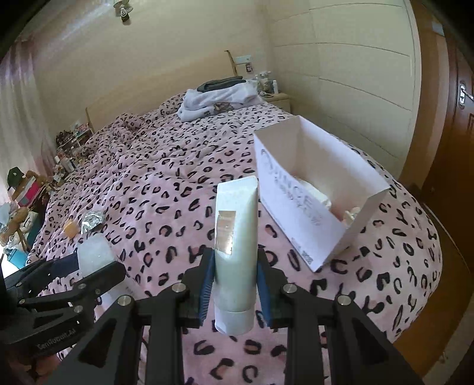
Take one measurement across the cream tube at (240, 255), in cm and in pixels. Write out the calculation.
Actual span ~ 2.5 cm
Edges: (215, 255), (256, 256)
Span in pixels = sqrt((256 - 215)**2 + (256 - 255)**2) = 41 px
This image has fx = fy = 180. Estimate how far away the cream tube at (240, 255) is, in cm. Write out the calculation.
Depth = focal length * actual span / span in pixels = 180 * 2.5 / 41 = 11.0 cm
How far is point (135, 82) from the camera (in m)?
1.339
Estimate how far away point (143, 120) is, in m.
1.106
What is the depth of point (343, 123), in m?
1.030
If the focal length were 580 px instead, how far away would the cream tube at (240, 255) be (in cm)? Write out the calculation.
Depth = focal length * actual span / span in pixels = 580 * 2.5 / 41 = 35.4 cm
